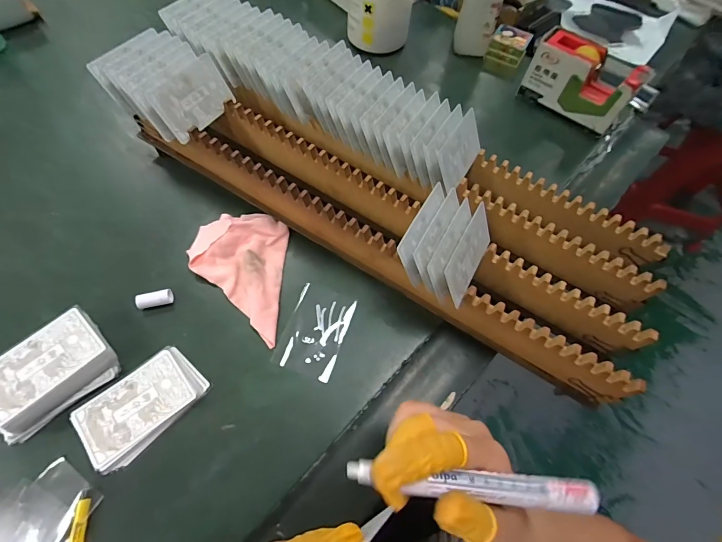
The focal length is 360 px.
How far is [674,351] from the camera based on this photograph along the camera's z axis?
44.28 inches

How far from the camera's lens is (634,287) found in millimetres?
347

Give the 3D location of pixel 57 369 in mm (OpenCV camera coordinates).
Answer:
(-247, 81, 291)

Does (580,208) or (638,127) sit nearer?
(580,208)

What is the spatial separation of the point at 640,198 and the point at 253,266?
126.4cm

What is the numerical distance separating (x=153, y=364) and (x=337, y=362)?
165 millimetres

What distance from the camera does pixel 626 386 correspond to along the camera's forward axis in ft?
0.97

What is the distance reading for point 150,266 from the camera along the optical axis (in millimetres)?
377

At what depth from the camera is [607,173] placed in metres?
0.46

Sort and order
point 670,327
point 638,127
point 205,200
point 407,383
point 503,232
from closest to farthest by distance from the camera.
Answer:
1. point 407,383
2. point 503,232
3. point 205,200
4. point 638,127
5. point 670,327

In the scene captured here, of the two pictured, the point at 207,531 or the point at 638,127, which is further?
the point at 638,127

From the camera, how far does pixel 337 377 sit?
0.33 metres

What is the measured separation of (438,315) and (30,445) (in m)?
0.37

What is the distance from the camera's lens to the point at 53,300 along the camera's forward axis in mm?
343

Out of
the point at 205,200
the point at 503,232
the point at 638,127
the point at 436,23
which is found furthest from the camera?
the point at 436,23

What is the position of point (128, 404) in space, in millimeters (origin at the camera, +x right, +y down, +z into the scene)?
(-196, 113, 301)

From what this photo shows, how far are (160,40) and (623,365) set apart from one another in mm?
1414

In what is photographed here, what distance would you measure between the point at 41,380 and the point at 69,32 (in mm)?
559

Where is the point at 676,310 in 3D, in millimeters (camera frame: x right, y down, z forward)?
(1029, 128, 1164)

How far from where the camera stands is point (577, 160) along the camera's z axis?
0.48 m

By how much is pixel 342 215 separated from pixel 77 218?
30.6 centimetres

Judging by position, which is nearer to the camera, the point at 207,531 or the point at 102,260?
the point at 207,531

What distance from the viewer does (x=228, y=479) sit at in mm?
292
